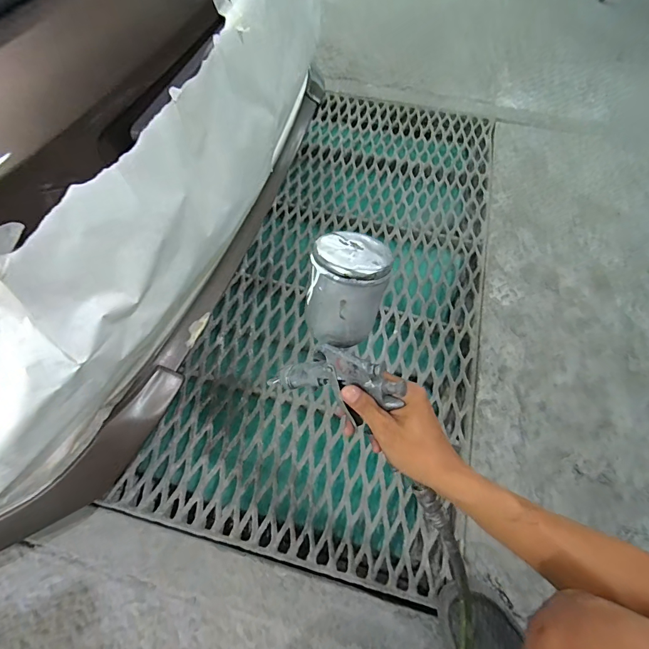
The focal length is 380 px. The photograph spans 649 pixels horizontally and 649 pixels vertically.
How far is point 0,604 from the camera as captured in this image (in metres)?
0.56

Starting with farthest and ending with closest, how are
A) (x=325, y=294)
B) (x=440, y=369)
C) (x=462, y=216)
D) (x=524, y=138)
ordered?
(x=524, y=138) > (x=462, y=216) > (x=440, y=369) > (x=325, y=294)

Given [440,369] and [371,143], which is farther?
[371,143]

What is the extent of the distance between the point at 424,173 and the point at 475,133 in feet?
0.79

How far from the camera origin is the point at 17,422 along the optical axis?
0.32 meters

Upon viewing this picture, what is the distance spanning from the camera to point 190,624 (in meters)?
0.55

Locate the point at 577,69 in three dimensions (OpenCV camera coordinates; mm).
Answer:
(819, -823, 1241)

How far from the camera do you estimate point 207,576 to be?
570mm

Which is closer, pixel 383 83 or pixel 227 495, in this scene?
pixel 227 495

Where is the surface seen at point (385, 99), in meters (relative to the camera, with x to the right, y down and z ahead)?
(0.187, -0.690, 1.177)

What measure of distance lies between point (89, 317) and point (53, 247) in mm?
65

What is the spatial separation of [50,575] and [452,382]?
72.5 centimetres

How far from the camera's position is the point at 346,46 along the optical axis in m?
1.30

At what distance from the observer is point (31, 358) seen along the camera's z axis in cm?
29.3

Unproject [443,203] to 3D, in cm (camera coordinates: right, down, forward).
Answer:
(30.4, -30.9, 97.8)

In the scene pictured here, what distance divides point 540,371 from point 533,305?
0.15 m

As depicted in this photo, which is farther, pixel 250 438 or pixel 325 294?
pixel 250 438

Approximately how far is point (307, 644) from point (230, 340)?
50.6 centimetres

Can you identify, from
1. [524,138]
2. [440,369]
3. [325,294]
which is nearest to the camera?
[325,294]

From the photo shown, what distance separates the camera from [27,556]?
1.912 feet

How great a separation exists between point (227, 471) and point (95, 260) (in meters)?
0.44

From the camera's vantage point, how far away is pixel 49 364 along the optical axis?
30.3 cm

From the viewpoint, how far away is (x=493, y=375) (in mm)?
736
